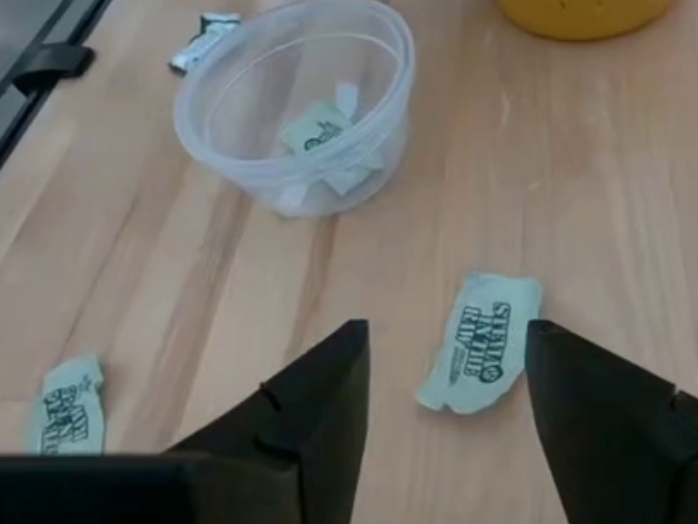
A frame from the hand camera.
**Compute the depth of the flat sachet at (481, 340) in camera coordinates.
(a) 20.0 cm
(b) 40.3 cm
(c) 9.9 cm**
(a)

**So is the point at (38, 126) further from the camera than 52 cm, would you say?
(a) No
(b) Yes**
(a)

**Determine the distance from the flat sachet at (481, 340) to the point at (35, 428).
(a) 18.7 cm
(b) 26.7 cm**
(a)

